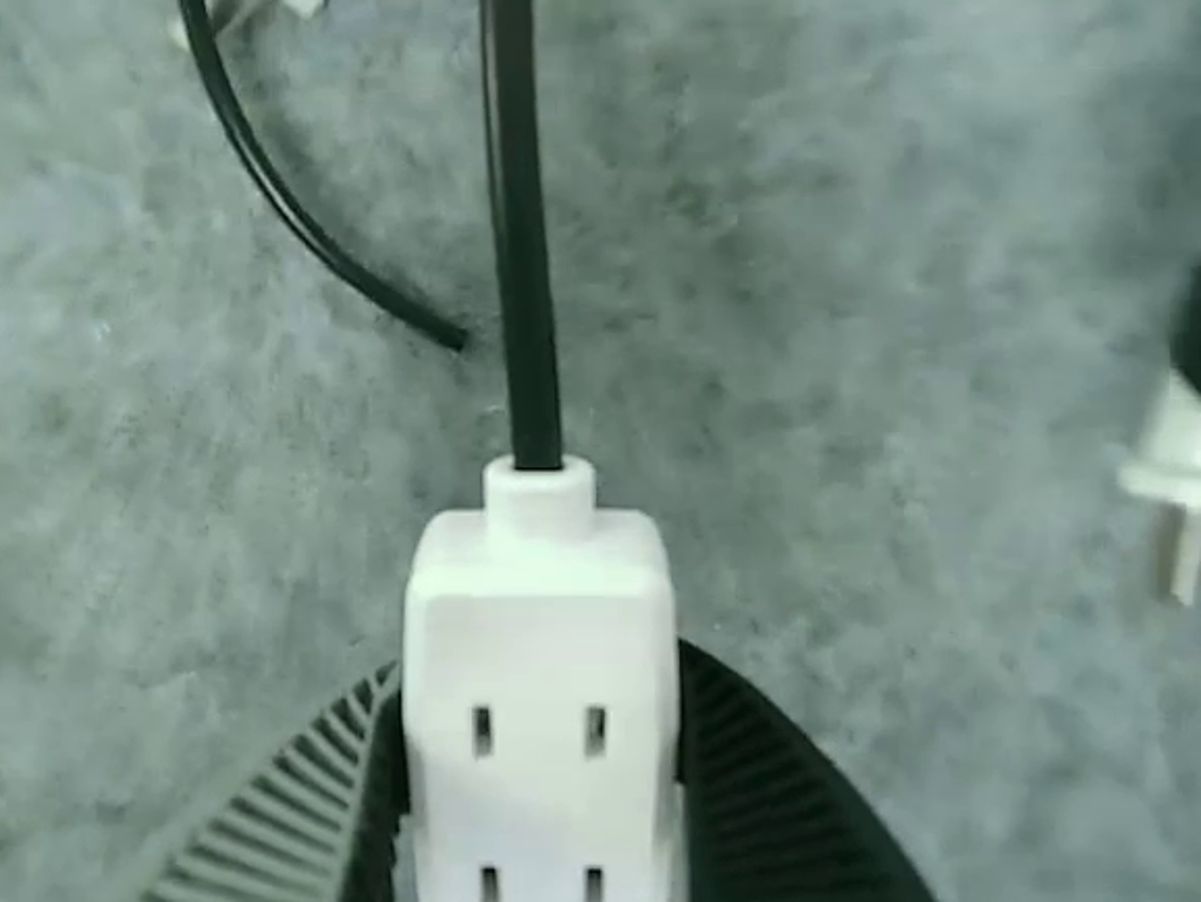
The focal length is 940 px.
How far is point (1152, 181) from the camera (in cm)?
15.8
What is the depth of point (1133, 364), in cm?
16.2
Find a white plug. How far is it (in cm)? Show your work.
Pixel: (541, 618)
Edge pixels: (404, 697), (678, 697)
Apparent span = 678 − 404 = 274 px
Real span ≈ 3.0 cm
Distance from the camera = focal length × real span ÷ apparent span = 940 × 3.0 ÷ 274 = 10.3 cm
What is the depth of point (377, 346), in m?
0.139
